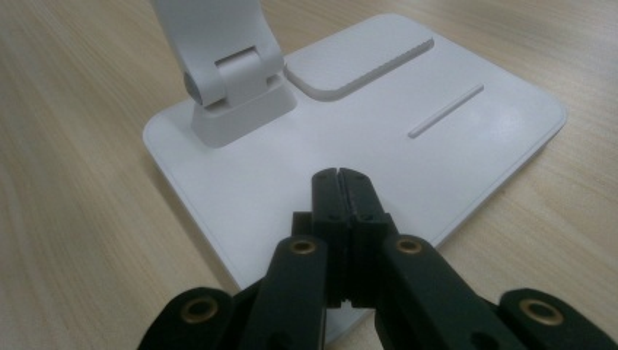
**Question:** So how far away from us is pixel (x=518, y=239) in this picture in millimetres? A rough figure will do. Tell me briefly.
**Answer:** The camera is separated from pixel (x=518, y=239) by 125mm.

**Question:** Looking at this photo, what's the depth of pixel (x=152, y=288) in millimetres? A rough figure will do. Tell me briefly.
**Answer:** By my estimate, pixel (x=152, y=288) is 115mm from the camera.

**Question:** Camera-to-pixel (x=223, y=79) range in millimetres? A rough figure will do. Tell me briefly.
**Answer:** The range from the camera to pixel (x=223, y=79) is 119mm.

**Question:** Ranking pixel (x=566, y=161) and pixel (x=502, y=269) by distance from the camera, which comes out farther? Use a full sentence.
**Answer:** Between pixel (x=502, y=269) and pixel (x=566, y=161), the one that lies farther from the camera is pixel (x=566, y=161).

**Question:** Pixel (x=101, y=57) vs pixel (x=321, y=150): is the first one farther from the camera?
**Answer:** Yes

